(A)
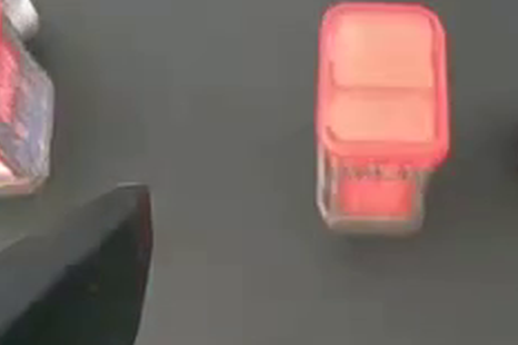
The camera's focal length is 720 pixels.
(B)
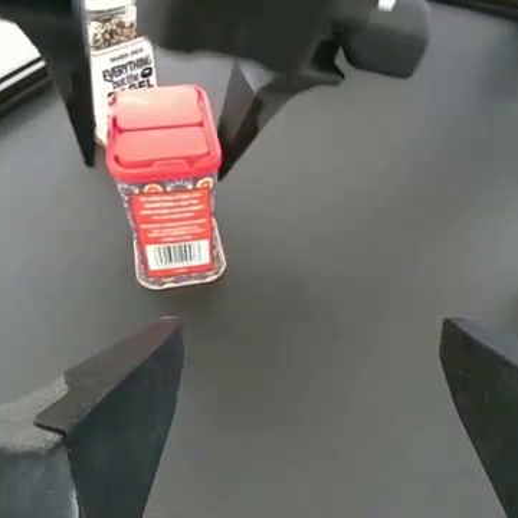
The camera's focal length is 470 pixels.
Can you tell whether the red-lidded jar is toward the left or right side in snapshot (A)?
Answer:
Right
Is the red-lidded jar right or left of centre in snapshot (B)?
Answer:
Left
